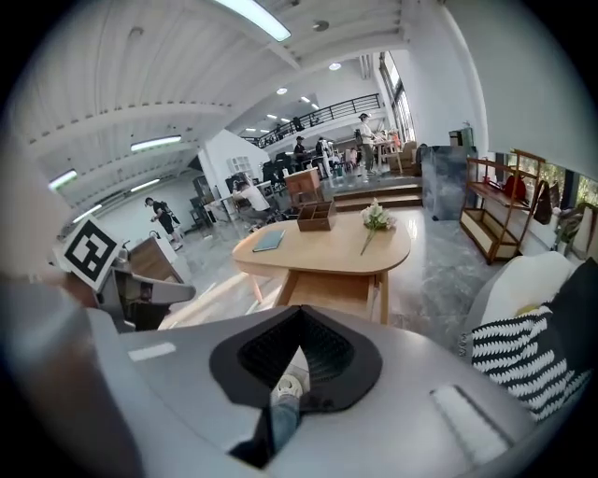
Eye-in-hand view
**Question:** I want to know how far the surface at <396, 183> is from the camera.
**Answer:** Approximately 206.5 cm.

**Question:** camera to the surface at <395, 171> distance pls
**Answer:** Approximately 269.0 cm.

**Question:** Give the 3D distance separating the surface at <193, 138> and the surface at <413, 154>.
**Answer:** Approximately 553.6 cm.

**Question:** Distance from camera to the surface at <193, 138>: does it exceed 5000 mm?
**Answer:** No.

